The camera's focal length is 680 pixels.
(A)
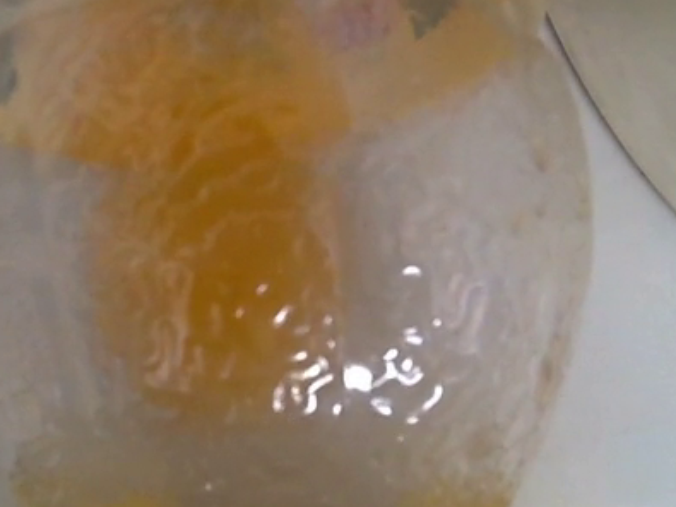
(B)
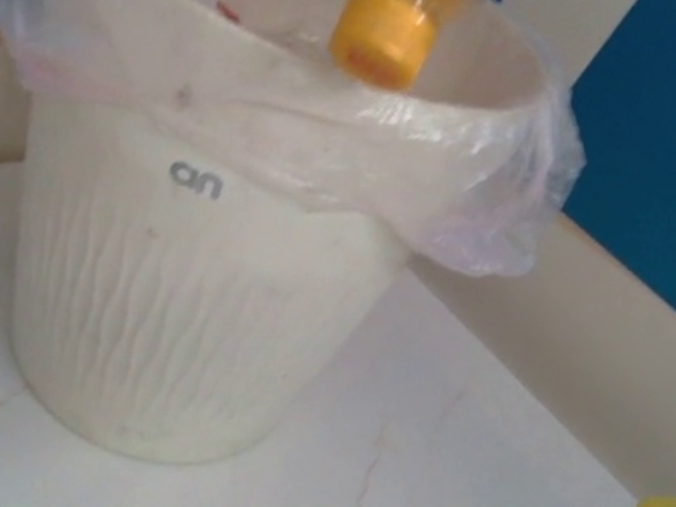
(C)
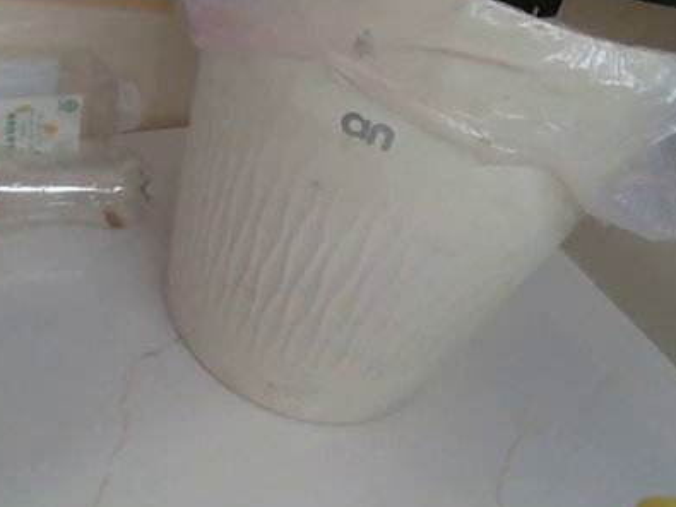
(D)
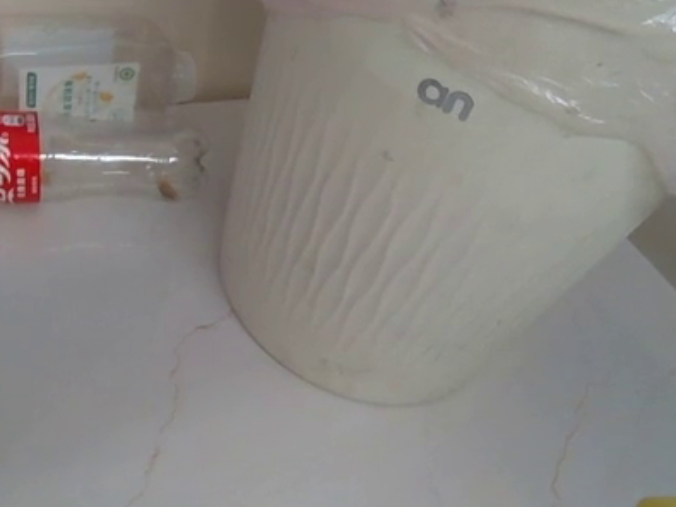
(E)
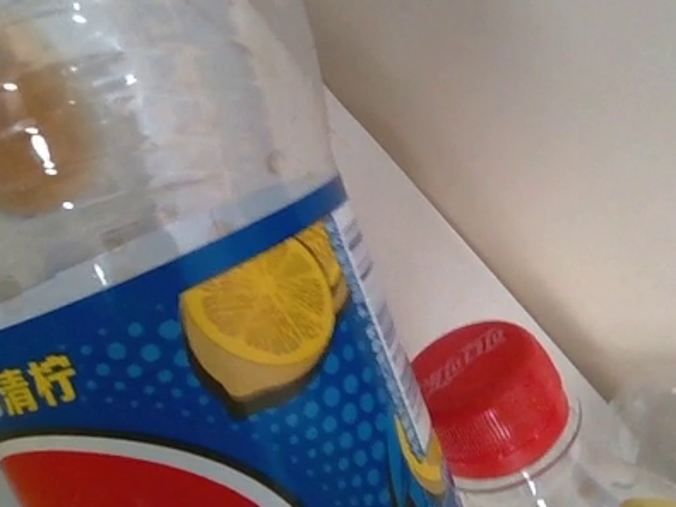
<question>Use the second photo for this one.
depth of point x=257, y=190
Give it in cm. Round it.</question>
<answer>Roughly 28 cm.</answer>
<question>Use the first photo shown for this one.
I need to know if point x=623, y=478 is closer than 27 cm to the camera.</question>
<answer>Yes.</answer>
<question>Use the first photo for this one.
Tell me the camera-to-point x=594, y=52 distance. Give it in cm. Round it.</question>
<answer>Roughly 12 cm.</answer>
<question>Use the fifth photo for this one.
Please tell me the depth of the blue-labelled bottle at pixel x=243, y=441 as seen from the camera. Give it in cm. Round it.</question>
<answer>Roughly 7 cm.</answer>
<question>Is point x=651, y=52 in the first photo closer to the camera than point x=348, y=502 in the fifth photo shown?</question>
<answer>No.</answer>
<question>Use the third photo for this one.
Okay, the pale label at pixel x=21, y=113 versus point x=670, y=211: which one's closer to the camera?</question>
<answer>Point x=670, y=211.</answer>
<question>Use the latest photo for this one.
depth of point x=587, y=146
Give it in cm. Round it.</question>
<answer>Roughly 16 cm.</answer>
